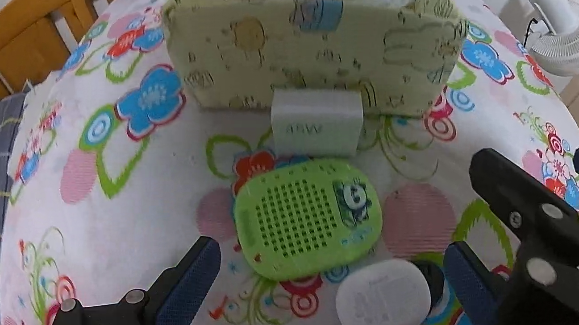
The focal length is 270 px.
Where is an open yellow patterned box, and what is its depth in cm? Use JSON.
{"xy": [309, 45], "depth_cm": 15.4}
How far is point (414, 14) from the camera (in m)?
0.14
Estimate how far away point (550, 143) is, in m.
0.23
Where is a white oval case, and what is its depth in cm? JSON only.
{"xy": [383, 299], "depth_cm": 13.4}
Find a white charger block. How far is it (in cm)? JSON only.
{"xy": [316, 128], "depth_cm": 16.8}
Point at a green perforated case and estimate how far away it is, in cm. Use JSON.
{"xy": [305, 219], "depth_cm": 16.6}
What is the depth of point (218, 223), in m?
0.17
